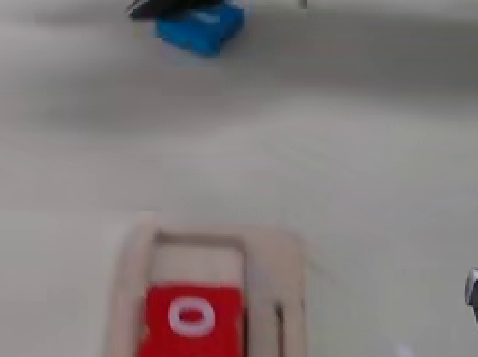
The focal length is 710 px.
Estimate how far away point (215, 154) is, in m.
0.275
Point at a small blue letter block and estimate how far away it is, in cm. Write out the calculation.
Position in the image: (199, 27)
Opposite edges: (169, 42), (244, 22)
Apparent size = sqrt((244 - 169)^2 + (42 - 22)^2) = 78 px
True size: about 3.5 cm
Distance = focal length * true size / apparent size = 710 * 3.5 / 78 = 31.9 cm
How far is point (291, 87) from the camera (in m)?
0.299
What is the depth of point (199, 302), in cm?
22.1
